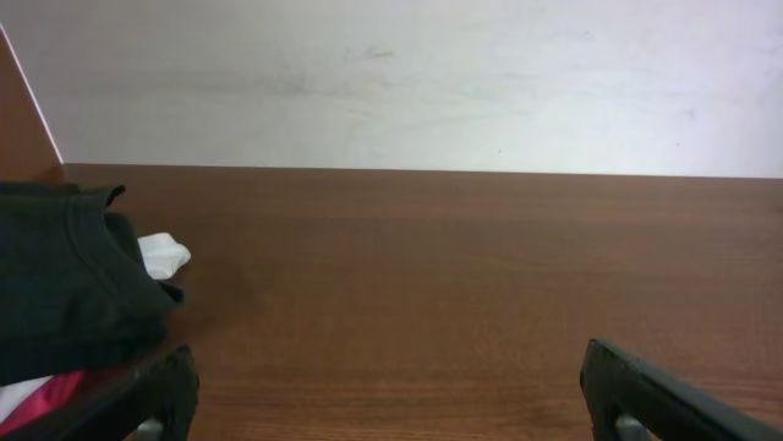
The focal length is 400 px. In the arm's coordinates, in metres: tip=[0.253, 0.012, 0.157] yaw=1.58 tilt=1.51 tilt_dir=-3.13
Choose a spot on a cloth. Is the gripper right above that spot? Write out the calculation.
Cloth: at (86, 305)
Where the gripper would land: below the image
Offset right in the image ≈ -0.194 m
Offset up in the image ≈ 0.124 m
Image right, in the arm's axes = (cos(yaw), sin(yaw)) = (cos(1.58), sin(1.58)) = (-0.009, 1.000)
Image up, in the arm's axes = (-sin(yaw), cos(yaw)) = (-1.000, -0.009)
Move = offset right × image right + offset up × image up = -0.194 × (-0.009, 1.000) + 0.124 × (-1.000, -0.009) = (-0.122, -0.195) m
Goal = tip + move = (0.253, 0.012) + (-0.122, -0.195) = (0.131, -0.183) m
Distance to move = √((-0.122)² + (-0.195)²) = 0.230 m
Lined up (within 0.02 m)? 0.230 ≥ 0.02, so no
